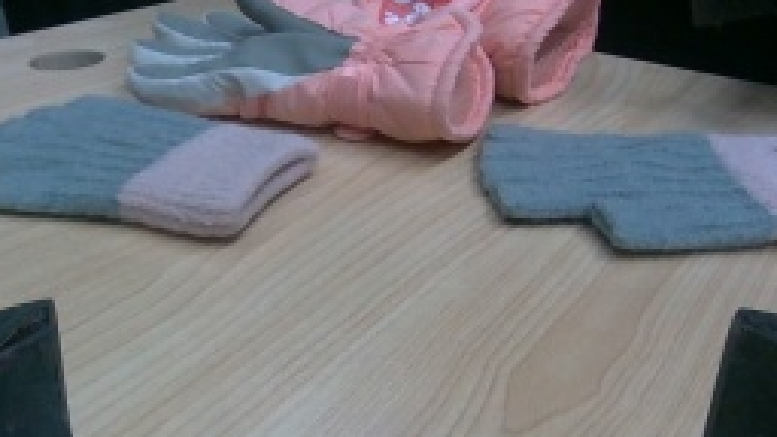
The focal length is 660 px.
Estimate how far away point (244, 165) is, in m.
0.27
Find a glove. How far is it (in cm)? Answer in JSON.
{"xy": [399, 83], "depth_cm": 29.5}
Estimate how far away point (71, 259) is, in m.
0.24
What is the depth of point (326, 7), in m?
0.36
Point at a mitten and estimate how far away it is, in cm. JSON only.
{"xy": [681, 192], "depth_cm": 26.4}
